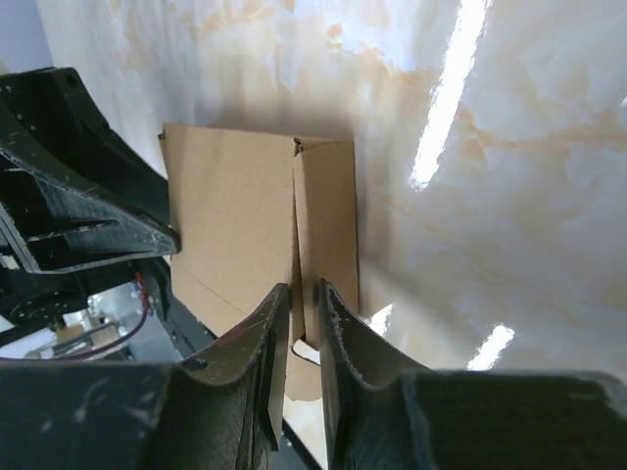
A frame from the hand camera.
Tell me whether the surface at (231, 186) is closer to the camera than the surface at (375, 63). No.
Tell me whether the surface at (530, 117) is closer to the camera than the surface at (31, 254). Yes.
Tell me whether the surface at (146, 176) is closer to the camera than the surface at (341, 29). No.
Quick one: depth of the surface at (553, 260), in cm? 10.1cm.
